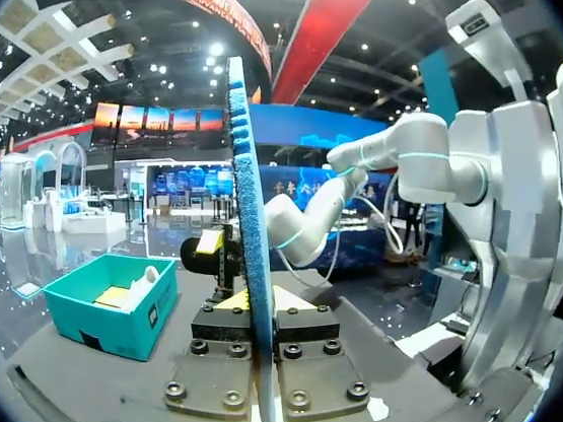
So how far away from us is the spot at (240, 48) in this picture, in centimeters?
around 370.3 cm
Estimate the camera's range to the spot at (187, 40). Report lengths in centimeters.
around 323.7 cm
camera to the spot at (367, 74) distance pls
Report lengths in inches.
around 171.8 in
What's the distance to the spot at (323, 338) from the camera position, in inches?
around 2.8 in
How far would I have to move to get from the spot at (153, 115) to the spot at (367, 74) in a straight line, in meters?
around 6.143 m
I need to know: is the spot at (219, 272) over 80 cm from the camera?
nope
